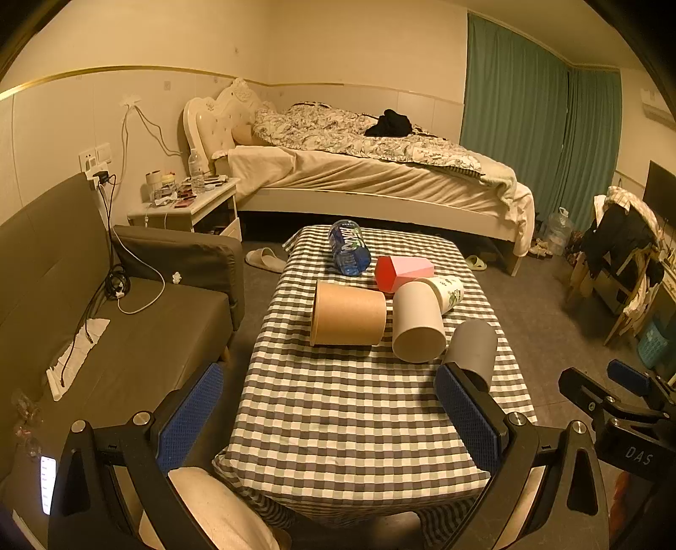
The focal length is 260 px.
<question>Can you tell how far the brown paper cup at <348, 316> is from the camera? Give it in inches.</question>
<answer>12.1 in</answer>
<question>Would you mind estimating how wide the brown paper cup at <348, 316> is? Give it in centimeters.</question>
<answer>9.0 cm</answer>
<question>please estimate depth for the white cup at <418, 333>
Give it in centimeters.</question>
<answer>29.8 cm</answer>
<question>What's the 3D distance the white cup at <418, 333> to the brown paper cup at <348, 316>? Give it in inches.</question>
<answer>3.5 in</answer>
